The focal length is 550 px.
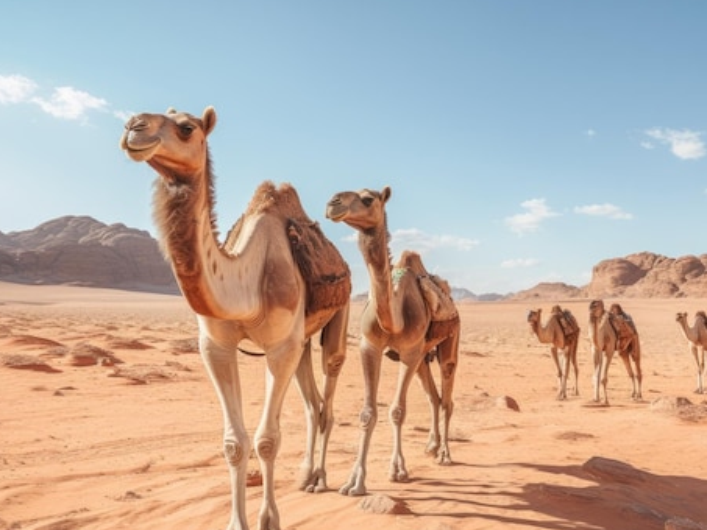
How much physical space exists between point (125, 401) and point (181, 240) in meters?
10.2

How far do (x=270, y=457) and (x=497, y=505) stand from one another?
8.32 feet

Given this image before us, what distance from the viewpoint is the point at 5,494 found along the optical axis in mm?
6067

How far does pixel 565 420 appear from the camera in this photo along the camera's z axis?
39.0ft

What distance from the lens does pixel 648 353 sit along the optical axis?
103 feet

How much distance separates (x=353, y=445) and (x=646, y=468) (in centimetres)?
445

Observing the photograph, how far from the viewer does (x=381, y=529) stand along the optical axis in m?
4.73

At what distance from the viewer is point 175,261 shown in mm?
3594

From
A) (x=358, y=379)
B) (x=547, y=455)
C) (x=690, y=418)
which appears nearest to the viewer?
(x=547, y=455)

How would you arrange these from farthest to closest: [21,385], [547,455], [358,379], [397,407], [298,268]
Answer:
[358,379], [21,385], [547,455], [397,407], [298,268]

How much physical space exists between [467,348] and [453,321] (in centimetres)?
2455

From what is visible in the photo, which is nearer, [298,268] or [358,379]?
[298,268]

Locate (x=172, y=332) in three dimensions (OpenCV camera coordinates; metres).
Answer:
(-11.04, 4.18, 33.88)

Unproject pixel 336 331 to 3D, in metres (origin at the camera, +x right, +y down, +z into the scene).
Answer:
(-0.20, 0.77, 6.34)

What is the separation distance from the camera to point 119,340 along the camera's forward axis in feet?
76.8

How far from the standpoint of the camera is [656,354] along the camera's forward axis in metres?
30.5

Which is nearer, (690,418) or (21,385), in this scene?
(690,418)

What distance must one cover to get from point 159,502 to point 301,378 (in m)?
1.90

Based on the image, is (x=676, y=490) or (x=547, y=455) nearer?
(x=676, y=490)

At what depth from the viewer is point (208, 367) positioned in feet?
14.4

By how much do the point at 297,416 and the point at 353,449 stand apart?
3149 mm

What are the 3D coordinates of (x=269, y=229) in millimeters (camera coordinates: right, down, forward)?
(-782, -324, 5150)

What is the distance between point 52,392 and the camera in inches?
513
